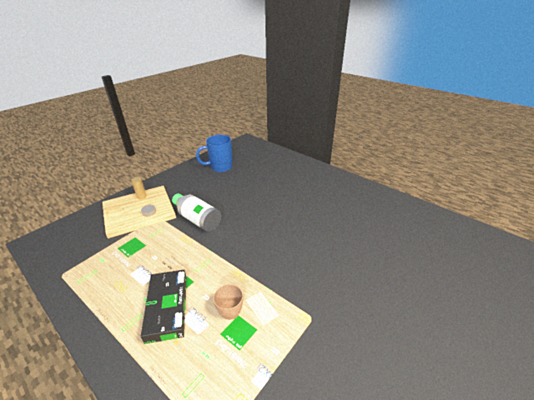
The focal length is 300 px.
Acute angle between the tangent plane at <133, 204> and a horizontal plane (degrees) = 0
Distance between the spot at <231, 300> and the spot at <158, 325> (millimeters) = 138
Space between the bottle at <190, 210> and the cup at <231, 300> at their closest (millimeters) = 202
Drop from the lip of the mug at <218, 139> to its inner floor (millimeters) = 91
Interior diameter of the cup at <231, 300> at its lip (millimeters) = 52
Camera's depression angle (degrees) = 37
